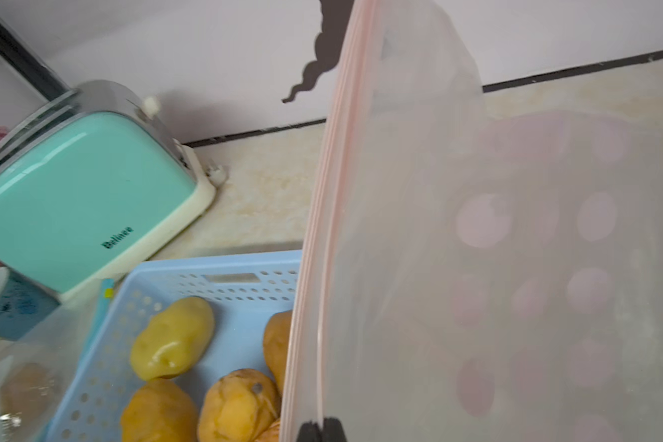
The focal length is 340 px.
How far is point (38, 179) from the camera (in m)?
0.39
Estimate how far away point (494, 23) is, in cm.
41.4
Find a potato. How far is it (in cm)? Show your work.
Pixel: (242, 400)
Edges: (210, 388), (257, 437)
Size in pixels = sqrt((257 - 210)**2 + (437 - 388)**2) = 68 px
Real size ~ 5.2 cm
Distance from the camera = focal length * real size / size in pixels = 340 * 5.2 / 68 = 26.0 cm
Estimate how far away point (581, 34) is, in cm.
40.1
